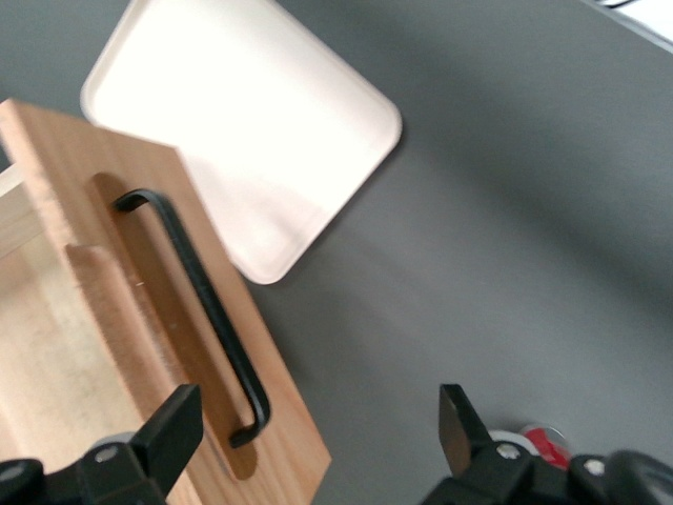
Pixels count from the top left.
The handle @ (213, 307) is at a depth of 23.6 cm.
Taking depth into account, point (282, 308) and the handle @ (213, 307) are 28.3 cm apart.
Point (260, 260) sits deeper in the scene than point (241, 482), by 27.7 cm.
